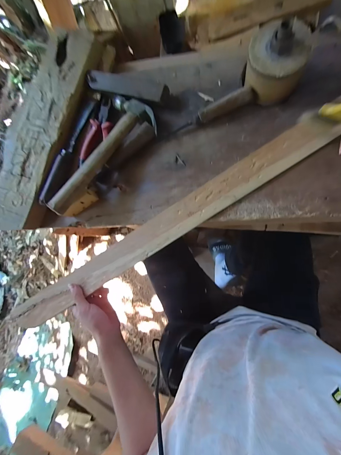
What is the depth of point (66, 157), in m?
0.444
